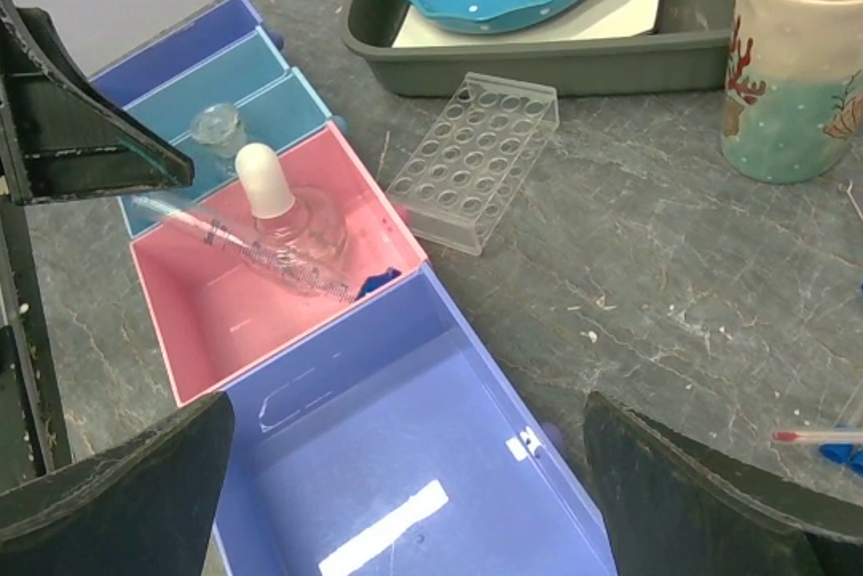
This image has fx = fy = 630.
**Seen in this image, does the gripper lie left or right of the white stopper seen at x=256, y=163?**
right

**In the direction the gripper is pointing, would moving 10 cm take the fingertips beyond the white stopper? Yes or no?**
no

